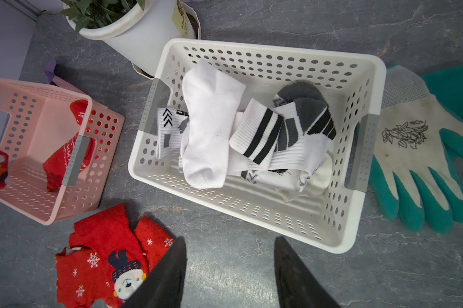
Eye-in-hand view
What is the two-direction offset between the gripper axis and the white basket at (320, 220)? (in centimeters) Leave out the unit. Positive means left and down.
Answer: -12.8, +10.3
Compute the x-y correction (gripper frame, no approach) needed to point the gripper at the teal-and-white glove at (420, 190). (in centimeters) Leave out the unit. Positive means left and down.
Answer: -23.7, +5.1
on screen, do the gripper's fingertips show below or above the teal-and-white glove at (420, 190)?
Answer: below
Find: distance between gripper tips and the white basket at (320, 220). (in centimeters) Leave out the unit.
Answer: 20.0
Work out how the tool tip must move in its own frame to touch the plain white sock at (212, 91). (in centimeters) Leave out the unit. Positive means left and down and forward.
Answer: +2.5, -4.7, +19.6
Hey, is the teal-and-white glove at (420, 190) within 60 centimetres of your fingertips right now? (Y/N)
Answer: Y
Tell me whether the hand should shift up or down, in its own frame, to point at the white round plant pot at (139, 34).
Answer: up
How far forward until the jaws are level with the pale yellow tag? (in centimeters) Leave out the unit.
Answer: 28.3
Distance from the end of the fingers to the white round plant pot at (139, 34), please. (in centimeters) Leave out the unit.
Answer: 28.0
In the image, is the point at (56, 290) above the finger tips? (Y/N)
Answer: N
